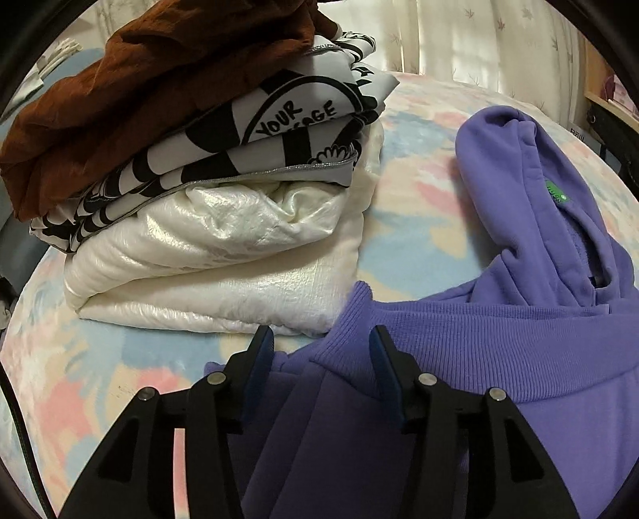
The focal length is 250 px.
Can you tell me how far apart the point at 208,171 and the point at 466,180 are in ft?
0.649

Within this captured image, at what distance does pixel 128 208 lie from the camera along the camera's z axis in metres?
0.099

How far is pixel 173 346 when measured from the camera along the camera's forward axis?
0.459ft

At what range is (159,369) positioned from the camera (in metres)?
0.130

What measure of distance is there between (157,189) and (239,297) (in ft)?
0.228

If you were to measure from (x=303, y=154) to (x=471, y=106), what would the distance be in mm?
589

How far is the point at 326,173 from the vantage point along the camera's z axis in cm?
10.8

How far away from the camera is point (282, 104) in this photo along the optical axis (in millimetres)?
76

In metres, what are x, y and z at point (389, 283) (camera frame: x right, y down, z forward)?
(0.047, 0.008, 0.156)

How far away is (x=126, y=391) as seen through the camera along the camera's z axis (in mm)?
117

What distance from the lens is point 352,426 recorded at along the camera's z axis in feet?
0.298

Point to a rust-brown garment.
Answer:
[151, 100]

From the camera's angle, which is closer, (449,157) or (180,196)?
(180,196)

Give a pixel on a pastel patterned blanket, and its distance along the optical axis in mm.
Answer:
(415, 191), 212 mm

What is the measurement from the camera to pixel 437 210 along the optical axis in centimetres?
19.3

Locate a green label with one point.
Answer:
[554, 191]

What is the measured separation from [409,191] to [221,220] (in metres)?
0.181

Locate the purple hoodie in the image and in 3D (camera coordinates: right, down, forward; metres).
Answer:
(499, 359), at (0.088, 0.043, 0.089)

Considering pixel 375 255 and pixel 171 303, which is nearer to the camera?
pixel 171 303

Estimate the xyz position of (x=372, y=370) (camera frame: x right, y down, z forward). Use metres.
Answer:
(0.025, 0.046, 0.105)

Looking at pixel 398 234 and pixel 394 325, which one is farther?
pixel 398 234
